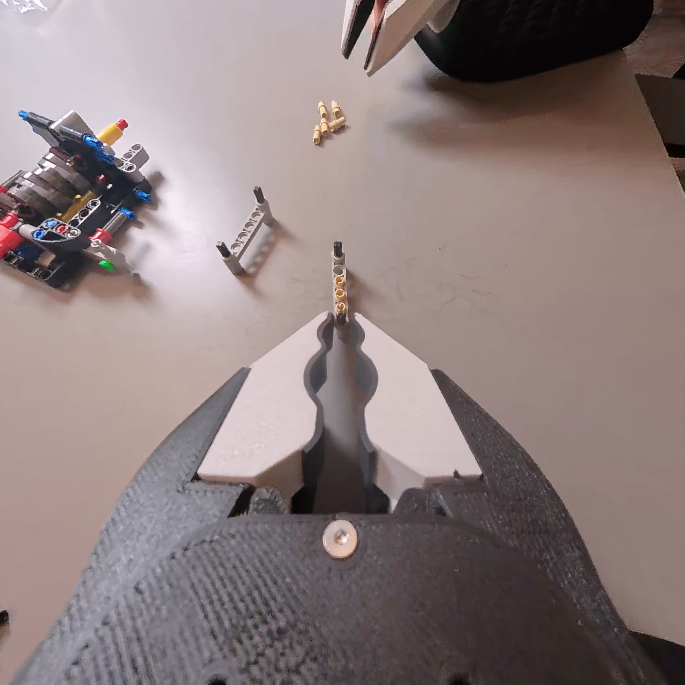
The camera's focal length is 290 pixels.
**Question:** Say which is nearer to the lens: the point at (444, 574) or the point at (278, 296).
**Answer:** The point at (444, 574)

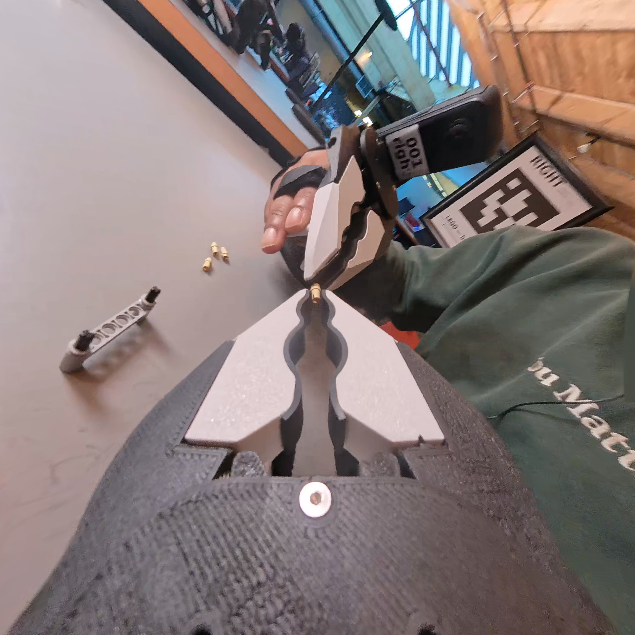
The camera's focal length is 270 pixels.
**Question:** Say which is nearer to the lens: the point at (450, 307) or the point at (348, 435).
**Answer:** The point at (348, 435)

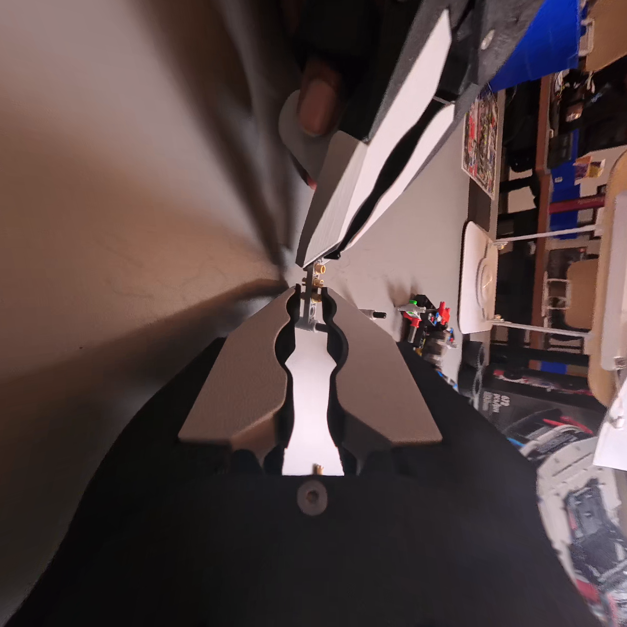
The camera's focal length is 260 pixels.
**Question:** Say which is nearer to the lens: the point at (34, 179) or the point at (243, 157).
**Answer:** The point at (34, 179)

